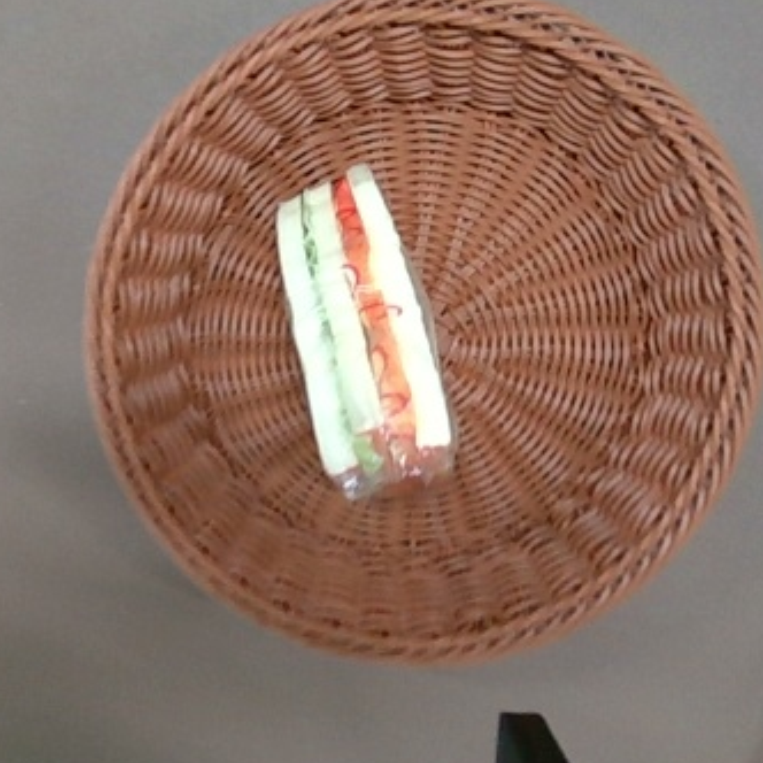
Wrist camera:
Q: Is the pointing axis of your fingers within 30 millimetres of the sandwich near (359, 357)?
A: Nope.
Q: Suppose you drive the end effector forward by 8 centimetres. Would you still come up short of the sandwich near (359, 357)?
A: Yep.
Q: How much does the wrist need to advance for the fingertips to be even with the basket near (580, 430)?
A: I'd say 10.5 inches.
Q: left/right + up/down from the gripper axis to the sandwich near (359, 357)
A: Go 1.3 inches to the right and 2.1 inches up.
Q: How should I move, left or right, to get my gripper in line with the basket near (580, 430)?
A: Right, that's it.
